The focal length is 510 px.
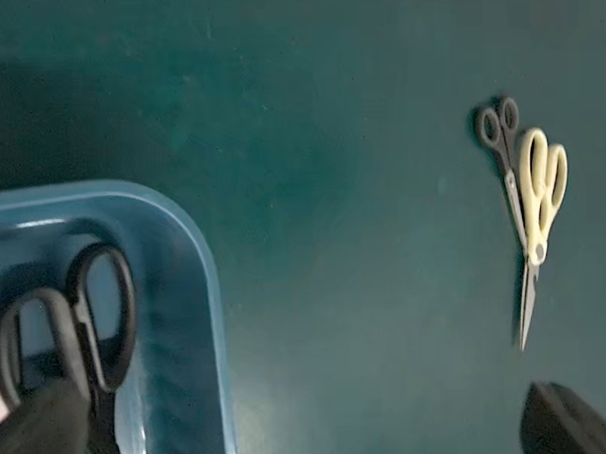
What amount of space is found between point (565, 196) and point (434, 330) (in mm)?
244

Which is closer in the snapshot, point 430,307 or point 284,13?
point 284,13

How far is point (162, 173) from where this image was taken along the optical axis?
27.2 centimetres

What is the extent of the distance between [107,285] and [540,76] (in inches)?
18.13

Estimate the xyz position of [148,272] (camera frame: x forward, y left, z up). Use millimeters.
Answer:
(255, 75, -18)

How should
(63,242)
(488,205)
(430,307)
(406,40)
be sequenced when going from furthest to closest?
1. (488,205)
2. (430,307)
3. (406,40)
4. (63,242)

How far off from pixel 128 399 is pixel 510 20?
0.44 m

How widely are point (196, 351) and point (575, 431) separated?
177mm

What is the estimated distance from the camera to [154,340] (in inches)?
10.45

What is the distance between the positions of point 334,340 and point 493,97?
26.0 cm

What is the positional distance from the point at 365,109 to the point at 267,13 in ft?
0.33

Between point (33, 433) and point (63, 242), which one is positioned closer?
point (33, 433)

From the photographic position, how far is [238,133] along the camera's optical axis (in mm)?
298

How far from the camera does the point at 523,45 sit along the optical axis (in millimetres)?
488

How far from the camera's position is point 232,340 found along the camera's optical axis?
0.31m

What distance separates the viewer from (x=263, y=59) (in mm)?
304

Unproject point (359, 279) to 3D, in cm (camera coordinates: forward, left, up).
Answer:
(36.8, -4.0, -3.1)

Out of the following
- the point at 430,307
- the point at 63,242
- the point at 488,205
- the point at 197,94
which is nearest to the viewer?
the point at 63,242

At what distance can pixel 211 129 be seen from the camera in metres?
0.29

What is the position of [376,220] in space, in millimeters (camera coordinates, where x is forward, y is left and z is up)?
(375, -53, 7)

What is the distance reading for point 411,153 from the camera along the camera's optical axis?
39.3 cm

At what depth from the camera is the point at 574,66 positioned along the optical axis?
0.55m

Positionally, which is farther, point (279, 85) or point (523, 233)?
point (523, 233)
